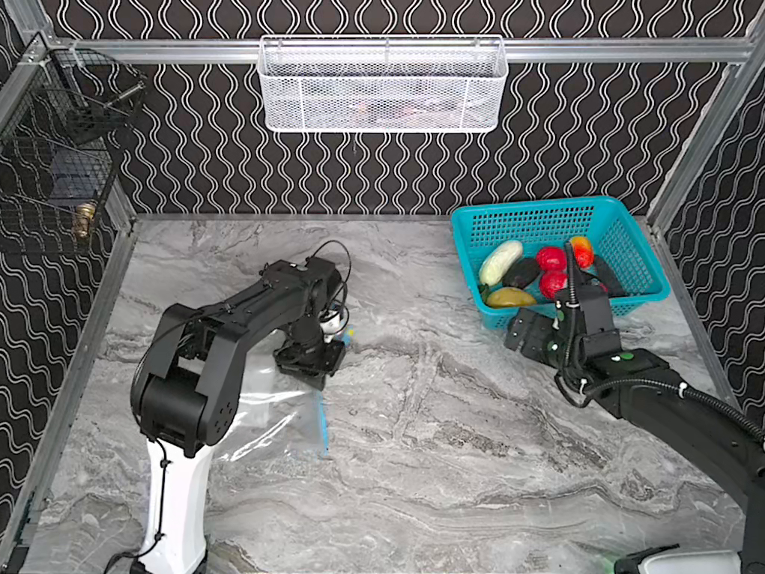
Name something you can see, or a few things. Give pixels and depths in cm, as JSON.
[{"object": "dark toy eggplant", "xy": [521, 274], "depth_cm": 108.2}]
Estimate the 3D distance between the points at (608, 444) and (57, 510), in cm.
86.9
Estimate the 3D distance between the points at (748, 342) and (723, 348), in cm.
7.9
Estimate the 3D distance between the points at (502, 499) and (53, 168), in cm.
89.6
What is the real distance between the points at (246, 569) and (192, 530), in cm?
20.0
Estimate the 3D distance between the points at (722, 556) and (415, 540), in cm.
41.1
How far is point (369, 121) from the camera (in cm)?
91.6
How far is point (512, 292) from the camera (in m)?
1.05
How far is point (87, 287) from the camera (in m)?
1.13
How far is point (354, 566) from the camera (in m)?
0.80
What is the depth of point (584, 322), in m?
0.69
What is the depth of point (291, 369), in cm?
88.5
